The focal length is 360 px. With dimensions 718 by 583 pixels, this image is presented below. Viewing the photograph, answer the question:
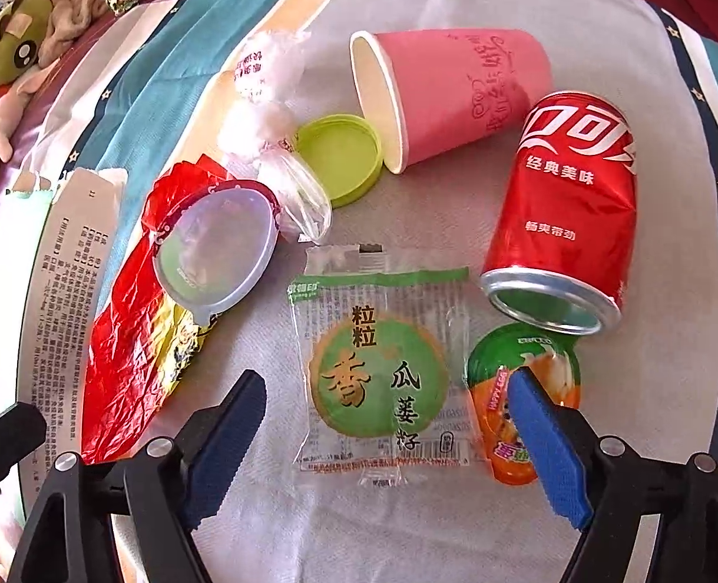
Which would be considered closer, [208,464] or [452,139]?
[208,464]

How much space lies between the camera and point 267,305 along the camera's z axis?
0.175 m

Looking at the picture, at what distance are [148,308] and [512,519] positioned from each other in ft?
0.705

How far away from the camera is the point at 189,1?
359mm

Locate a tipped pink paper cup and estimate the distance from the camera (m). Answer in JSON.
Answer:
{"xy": [450, 89], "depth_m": 0.126}

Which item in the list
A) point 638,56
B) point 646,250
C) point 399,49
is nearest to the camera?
point 399,49

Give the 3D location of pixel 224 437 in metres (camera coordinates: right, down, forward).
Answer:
(-0.035, 0.037, 0.084)

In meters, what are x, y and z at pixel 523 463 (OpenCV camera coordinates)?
(0.064, 0.069, 0.121)

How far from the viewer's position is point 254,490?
15.3cm

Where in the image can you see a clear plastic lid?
(218,248)

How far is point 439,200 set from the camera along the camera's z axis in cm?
17.0

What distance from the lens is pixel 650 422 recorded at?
120 millimetres

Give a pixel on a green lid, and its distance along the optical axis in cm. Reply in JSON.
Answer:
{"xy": [340, 159], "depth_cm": 18.3}

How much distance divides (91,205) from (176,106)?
0.180 metres

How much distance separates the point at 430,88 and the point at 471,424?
131mm

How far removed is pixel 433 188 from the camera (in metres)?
0.172

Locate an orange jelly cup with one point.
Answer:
(502, 414)

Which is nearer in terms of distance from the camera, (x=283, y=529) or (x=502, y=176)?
(x=283, y=529)

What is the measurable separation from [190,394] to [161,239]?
3.15 inches

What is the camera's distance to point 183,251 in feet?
0.535

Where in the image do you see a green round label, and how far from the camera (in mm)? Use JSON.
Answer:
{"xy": [383, 365], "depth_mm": 128}

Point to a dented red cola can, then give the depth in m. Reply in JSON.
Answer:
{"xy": [568, 206], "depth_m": 0.107}

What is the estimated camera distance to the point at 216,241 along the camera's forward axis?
0.164m
